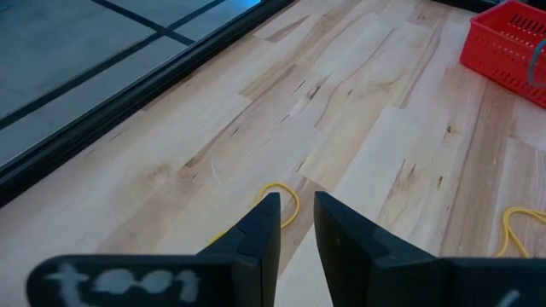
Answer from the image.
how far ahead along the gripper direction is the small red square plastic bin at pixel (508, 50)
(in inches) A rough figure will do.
10 inches.

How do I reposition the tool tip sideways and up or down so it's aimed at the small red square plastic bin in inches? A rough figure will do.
Right by 11 inches; up by 2 inches.

